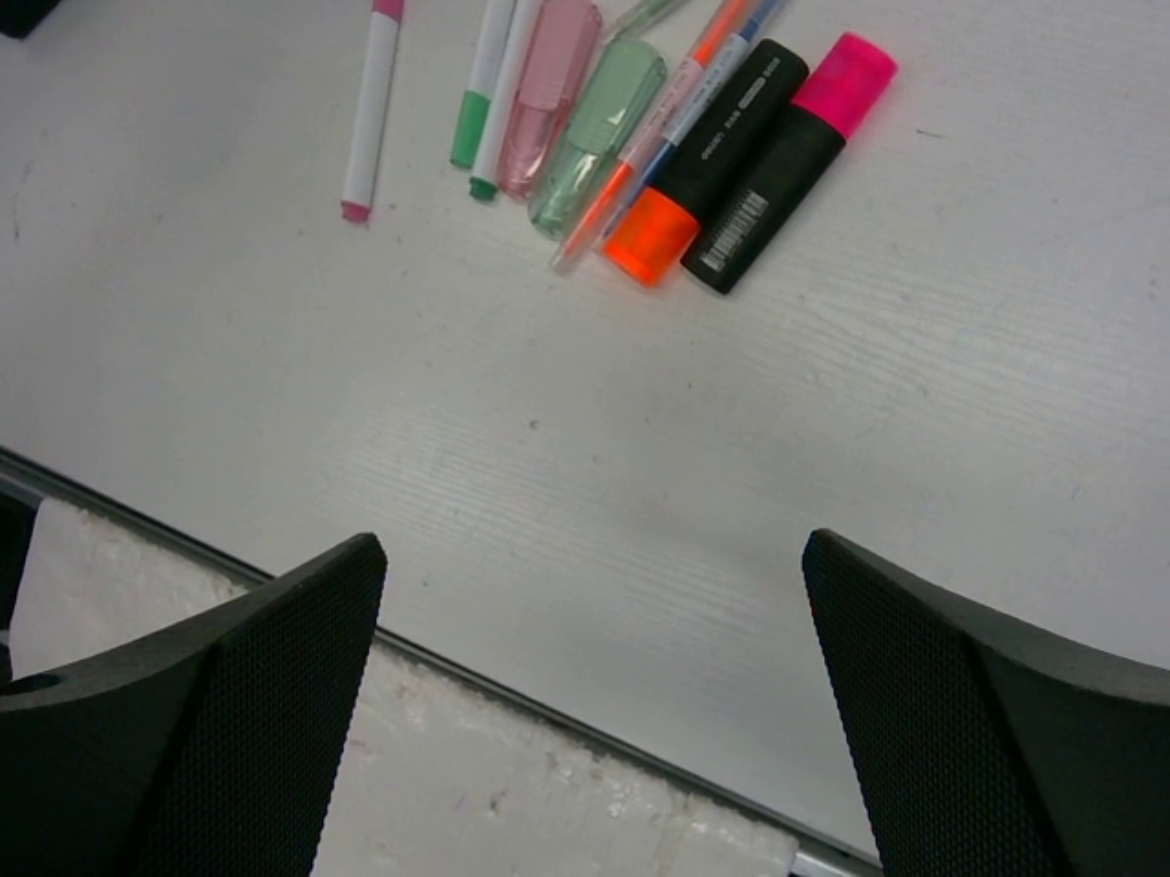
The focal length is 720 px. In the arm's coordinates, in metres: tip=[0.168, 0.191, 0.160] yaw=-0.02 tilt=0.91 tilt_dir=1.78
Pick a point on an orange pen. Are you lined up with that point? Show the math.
Orange pen: pixel (701, 53)
Spot straight below the gripper: (699, 494)
Offset right in the picture ≈ 0.001 m
Offset up in the picture ≈ 0.179 m
Picture right, in the arm's axes = (cos(yaw), sin(yaw)) = (cos(-0.02), sin(-0.02)) = (1.000, -0.020)
Picture up, in the arm's axes = (-sin(yaw), cos(yaw)) = (0.020, 1.000)
Move = offset right × picture right + offset up × picture up = 0.001 × (1.000, -0.020) + 0.179 × (0.020, 1.000) = (0.005, 0.179) m
New position = tip + move = (0.168, 0.191) + (0.005, 0.179) = (0.173, 0.370) m
Length of the move = √(0.005² + 0.179²) = 0.179 m
Lined up (within 0.02 m)? 0.179 ≥ 0.02, so no
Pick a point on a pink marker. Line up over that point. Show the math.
Pink marker: pixel (372, 123)
Spot straight below the gripper: (699, 494)
Offset right in the picture ≈ -0.148 m
Offset up in the picture ≈ 0.168 m
Picture right, in the arm's axes = (cos(yaw), sin(yaw)) = (cos(-0.02), sin(-0.02)) = (1.000, -0.020)
Picture up, in the arm's axes = (-sin(yaw), cos(yaw)) = (0.020, 1.000)
Move = offset right × picture right + offset up × picture up = -0.148 × (1.000, -0.020) + 0.168 × (0.020, 1.000) = (-0.145, 0.171) m
New position = tip + move = (0.168, 0.191) + (-0.145, 0.171) = (0.023, 0.362) m
Length of the move = √((-0.145)² + 0.171²) = 0.224 m
Already lined up (within 0.02 m)? 0.224 ≥ 0.02, so no
